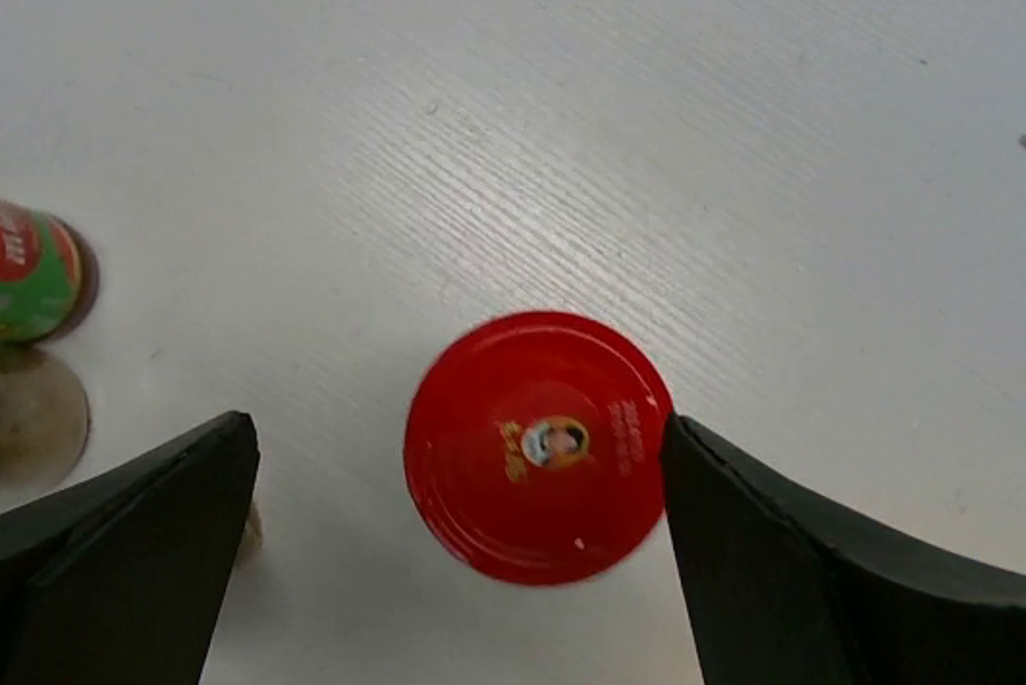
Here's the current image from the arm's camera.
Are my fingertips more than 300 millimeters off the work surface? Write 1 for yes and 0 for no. 0.
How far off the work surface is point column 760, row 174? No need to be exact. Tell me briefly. Relative to the work surface, the height of point column 760, row 174 is 0 millimeters.
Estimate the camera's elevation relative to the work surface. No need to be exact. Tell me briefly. The camera is 310 millimeters above the work surface.
